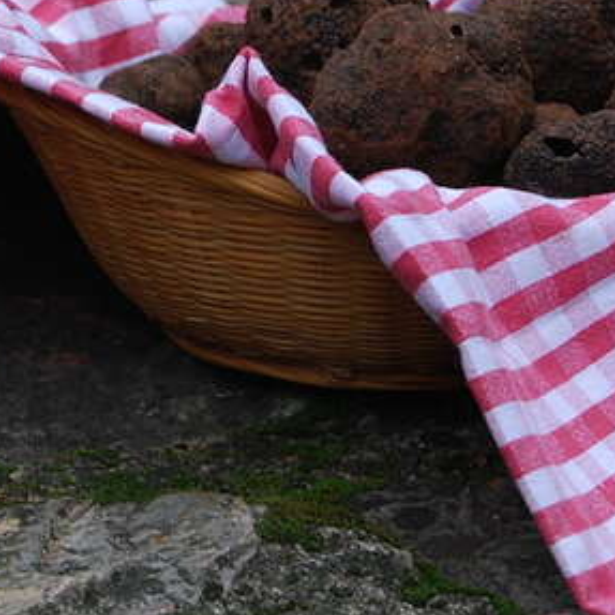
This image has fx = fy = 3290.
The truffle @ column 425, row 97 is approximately 0.054 m in width.
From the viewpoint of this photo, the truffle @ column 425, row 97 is 0.999 m away.
